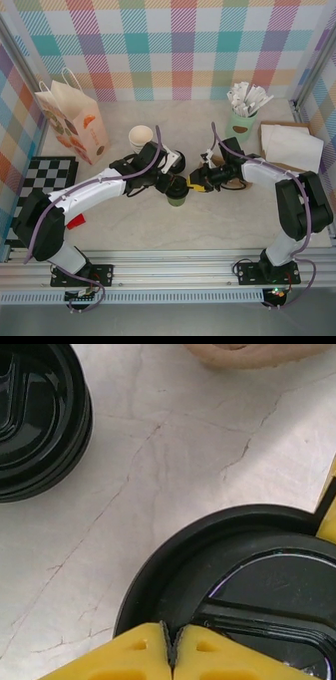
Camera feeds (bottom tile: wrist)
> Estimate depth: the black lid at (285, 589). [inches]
About 3.7 inches.
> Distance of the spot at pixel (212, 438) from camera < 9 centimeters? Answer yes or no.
No.
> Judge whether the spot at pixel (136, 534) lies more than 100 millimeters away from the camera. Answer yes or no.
Yes.
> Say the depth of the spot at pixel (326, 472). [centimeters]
About 22.8 centimeters.
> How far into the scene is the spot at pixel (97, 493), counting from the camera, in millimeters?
About 210 millimeters.
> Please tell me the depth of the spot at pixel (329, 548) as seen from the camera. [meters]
About 0.098 meters.
